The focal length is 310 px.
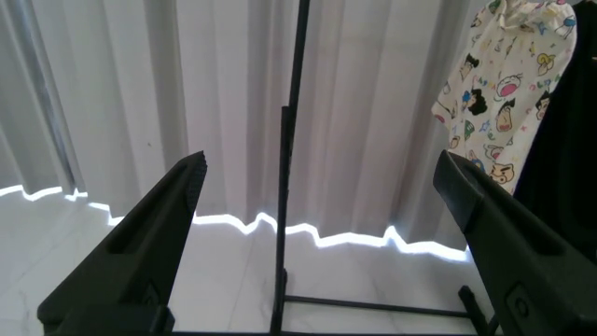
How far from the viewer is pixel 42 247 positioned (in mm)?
1164

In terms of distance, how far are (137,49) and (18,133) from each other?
2.349 ft

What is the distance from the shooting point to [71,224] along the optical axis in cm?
127.6

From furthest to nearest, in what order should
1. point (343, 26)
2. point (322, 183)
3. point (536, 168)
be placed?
point (322, 183) > point (343, 26) > point (536, 168)

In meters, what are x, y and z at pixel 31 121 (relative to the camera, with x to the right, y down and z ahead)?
(-1.114, -0.195, 1.261)

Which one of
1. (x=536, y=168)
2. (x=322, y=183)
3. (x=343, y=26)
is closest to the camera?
(x=536, y=168)

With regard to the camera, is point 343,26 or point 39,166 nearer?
point 343,26

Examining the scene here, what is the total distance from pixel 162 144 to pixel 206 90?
30.1 centimetres

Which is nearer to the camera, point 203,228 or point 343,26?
point 343,26

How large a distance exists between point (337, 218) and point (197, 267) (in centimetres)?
61.0

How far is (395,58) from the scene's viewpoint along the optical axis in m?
1.03

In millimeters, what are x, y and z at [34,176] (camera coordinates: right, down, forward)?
(-1205, 40, 1383)

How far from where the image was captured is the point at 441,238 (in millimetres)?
1358

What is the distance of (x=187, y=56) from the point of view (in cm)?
107.0

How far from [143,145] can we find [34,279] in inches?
23.32

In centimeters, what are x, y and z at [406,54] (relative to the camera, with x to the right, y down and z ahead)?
(37.2, -38.6, 102.5)

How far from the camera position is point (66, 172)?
1.37 meters

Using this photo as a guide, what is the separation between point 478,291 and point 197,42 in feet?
4.63

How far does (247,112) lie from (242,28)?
0.29 metres

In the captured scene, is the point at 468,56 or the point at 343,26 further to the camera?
the point at 343,26

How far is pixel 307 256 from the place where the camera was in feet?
4.16

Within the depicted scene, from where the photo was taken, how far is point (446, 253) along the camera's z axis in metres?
1.34

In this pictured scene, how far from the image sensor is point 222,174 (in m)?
1.28
